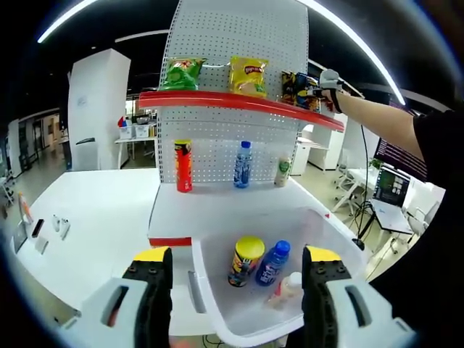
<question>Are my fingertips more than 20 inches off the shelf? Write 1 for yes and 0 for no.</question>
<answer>0.</answer>
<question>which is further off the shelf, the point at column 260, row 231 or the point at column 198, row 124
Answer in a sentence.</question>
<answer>Of the point at column 260, row 231 and the point at column 198, row 124, the point at column 198, row 124 is higher.</answer>
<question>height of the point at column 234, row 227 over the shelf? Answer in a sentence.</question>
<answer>The point at column 234, row 227 is 1.8 inches above the shelf.</answer>
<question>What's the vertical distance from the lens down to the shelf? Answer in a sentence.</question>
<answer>The lens's height over the shelf is 13.2 inches.</answer>
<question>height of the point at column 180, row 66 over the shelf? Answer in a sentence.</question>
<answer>The point at column 180, row 66 is 18.2 inches above the shelf.</answer>
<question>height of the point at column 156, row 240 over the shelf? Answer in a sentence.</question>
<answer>Measured up from the shelf, the point at column 156, row 240 is at 0.0 inches.</answer>
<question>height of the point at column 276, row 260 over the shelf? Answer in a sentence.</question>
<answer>Relative to the shelf, the height of the point at column 276, row 260 is 0.0 inches.</answer>
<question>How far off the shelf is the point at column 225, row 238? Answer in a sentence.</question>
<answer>Relative to the shelf, the height of the point at column 225, row 238 is 0.9 inches.</answer>
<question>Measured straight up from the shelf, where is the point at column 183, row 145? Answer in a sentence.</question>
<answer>Measured up from the shelf, the point at column 183, row 145 is at 7.7 inches.</answer>
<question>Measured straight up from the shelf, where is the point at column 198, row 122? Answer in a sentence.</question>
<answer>Relative to the shelf, the height of the point at column 198, row 122 is 10.8 inches.</answer>
